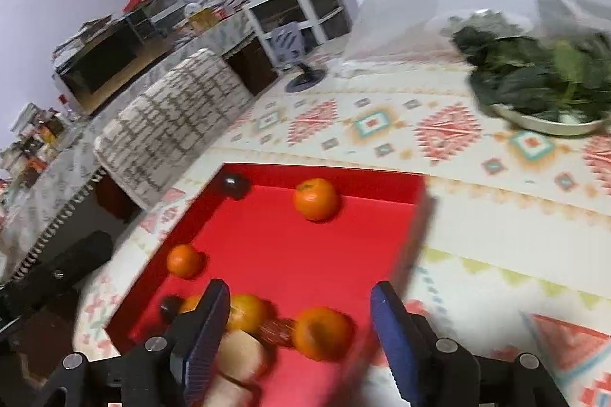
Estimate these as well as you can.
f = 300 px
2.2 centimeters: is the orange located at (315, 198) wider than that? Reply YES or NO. YES
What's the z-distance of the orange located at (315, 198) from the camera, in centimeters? Somewhere near 24.4 centimeters.
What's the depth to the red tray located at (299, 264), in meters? Estimated at 0.239 meters.
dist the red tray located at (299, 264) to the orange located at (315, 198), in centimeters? It's about 5.5 centimeters.
